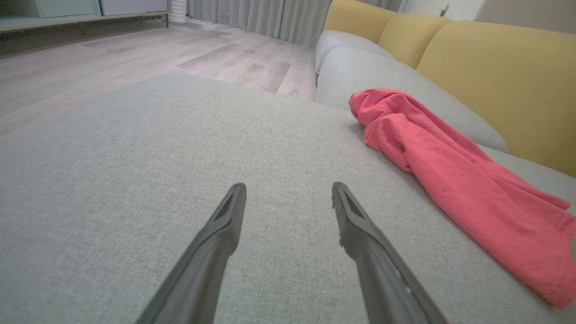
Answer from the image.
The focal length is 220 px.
The garment at (449,180) is how far from the camera in centimeters? About 24.5 cm
Pixel (472,243) or pixel (224,43), which one's closer? Pixel (472,243)
How long would a straight line from the garment at (449,180) to pixel (205,194) be in centimeters? About 26.3 cm
Guess how far pixel (126,37) is from the lens. Use centimeters. About 182.8 cm
Calculate the distance from pixel (224,43) to pixel (472,243). Use centimeters. About 273.7 cm
Depth order question: does pixel (167,185) come after pixel (359,312) going away from the camera? (Y/N) Y
